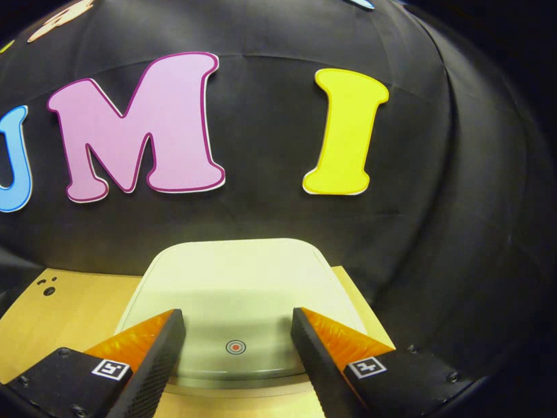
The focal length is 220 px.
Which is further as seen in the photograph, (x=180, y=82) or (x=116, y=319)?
(x=116, y=319)

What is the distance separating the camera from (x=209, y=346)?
11.8cm

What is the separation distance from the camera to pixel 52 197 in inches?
11.73

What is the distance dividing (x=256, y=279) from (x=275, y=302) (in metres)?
0.040

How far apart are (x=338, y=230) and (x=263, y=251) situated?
310 mm

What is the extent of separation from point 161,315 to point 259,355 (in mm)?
75

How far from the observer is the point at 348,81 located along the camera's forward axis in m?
0.327

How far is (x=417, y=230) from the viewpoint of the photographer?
560 mm

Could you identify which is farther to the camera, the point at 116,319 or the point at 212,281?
the point at 116,319

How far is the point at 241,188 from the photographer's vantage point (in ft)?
1.337

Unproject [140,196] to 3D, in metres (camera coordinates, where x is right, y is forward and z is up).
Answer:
(-0.268, 0.367, 0.032)

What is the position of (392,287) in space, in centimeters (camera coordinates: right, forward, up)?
(41.2, 64.4, -29.0)

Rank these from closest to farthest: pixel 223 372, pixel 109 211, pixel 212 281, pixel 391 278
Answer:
pixel 223 372
pixel 212 281
pixel 109 211
pixel 391 278

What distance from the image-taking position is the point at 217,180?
38.6cm

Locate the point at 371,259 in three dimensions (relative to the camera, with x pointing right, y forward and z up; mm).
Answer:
(291, 609, -164)

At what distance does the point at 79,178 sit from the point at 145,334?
1.389 ft

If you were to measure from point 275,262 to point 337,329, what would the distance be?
0.133 m

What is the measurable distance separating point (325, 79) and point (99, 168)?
18.26 inches

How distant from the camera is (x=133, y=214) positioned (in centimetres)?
38.6

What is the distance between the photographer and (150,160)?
1.095 feet

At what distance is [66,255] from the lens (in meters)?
0.412

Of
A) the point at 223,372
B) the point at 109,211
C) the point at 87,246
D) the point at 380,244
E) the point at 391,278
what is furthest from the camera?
the point at 391,278

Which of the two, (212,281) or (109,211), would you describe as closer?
(212,281)
